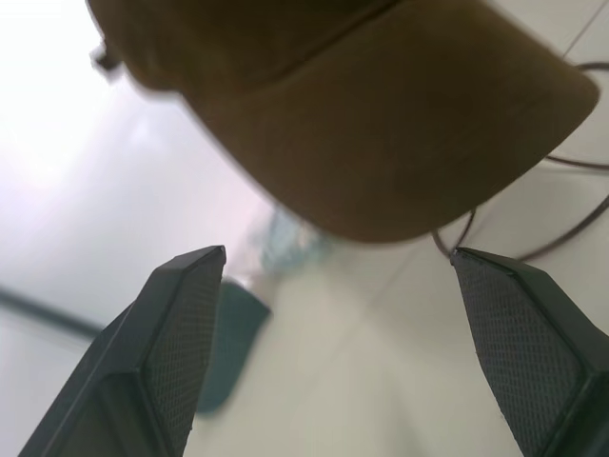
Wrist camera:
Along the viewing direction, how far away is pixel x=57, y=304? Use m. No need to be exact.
I'd say 0.78 m.
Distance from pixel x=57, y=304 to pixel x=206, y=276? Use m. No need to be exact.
They're about 0.87 m apart.
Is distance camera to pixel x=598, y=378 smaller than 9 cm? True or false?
True
